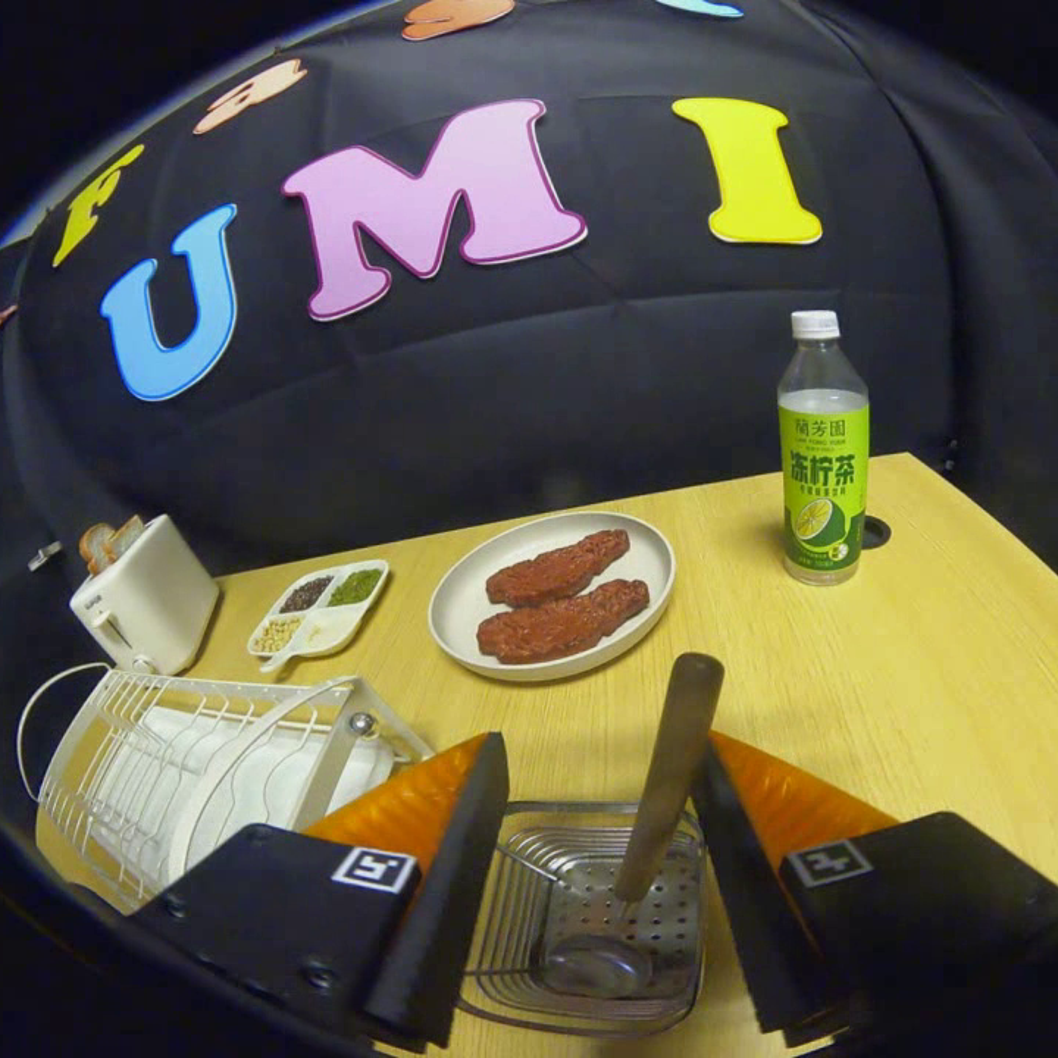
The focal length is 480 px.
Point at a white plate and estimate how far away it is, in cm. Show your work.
Pixel: (456, 612)
Edge pixels: (431, 628), (675, 567)
Size in the image = sqrt((675 - 431)^2 + (628 - 567)^2) = 252 px
Actual size ≈ 19.9 cm
Distance from the camera = focal length * actual size / size in the image = 480 * 19.9 / 252 = 37.9 cm
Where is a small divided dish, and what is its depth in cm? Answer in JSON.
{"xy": [319, 622], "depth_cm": 41.4}
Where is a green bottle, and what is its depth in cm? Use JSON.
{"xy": [822, 394], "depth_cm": 25.2}
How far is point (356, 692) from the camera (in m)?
0.22
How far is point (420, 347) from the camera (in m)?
0.49
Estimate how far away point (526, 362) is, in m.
0.52
